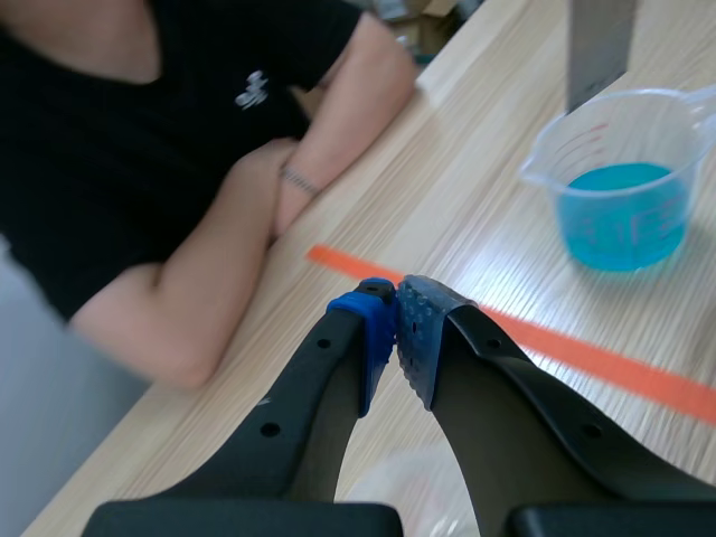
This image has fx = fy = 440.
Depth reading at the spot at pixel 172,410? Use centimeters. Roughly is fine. Close to 42 centimeters.
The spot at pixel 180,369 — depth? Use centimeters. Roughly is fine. About 39 centimeters from the camera.
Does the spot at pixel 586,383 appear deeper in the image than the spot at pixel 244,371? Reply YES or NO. NO.
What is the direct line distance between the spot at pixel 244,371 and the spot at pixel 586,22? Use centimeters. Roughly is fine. Just about 36 centimeters.
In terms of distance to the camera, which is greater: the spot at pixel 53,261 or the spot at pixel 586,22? The spot at pixel 53,261 is the farther one.
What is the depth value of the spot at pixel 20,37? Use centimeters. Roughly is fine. Roughly 41 centimeters.
